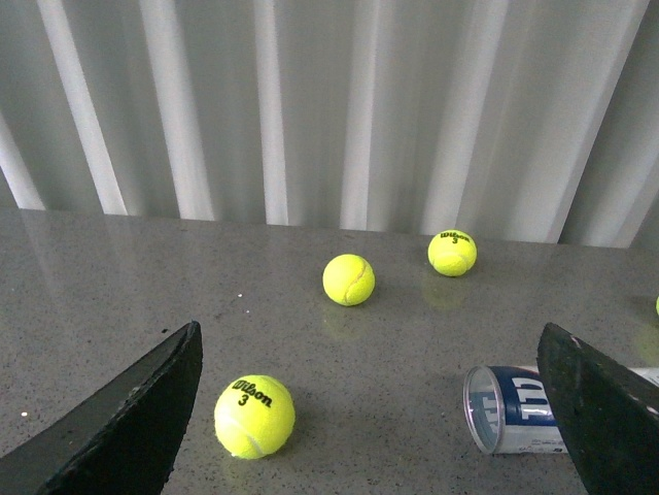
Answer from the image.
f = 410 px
**Question:** How far does the arm still need to advance before the fingertips are even with the yellow ball near x=254, y=411 (cm)? Tell me briefly.
**Answer:** Roughly 14.0 centimetres.

**Question:** Determine if the yellow ball near x=254, y=411 is positioned left of the end effector.
**Answer:** Yep.

**Question:** Project the fingertip-to-can vector onto the approach axis: how long is it (cm)? Tell me briefly.
**Answer:** Approximately 13.8 centimetres.

